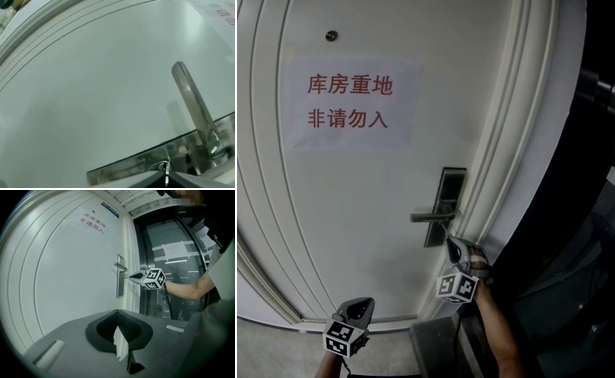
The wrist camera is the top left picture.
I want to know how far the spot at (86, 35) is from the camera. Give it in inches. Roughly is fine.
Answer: Roughly 15 in.
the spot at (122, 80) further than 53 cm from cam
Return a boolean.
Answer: False
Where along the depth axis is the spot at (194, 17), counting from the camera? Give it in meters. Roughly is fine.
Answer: Roughly 0.26 m.
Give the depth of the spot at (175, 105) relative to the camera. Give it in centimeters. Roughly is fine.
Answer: Roughly 19 cm.
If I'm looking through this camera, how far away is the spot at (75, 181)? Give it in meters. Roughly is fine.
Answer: Roughly 0.21 m.
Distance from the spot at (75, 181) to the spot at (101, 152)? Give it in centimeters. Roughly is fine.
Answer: Roughly 8 cm.
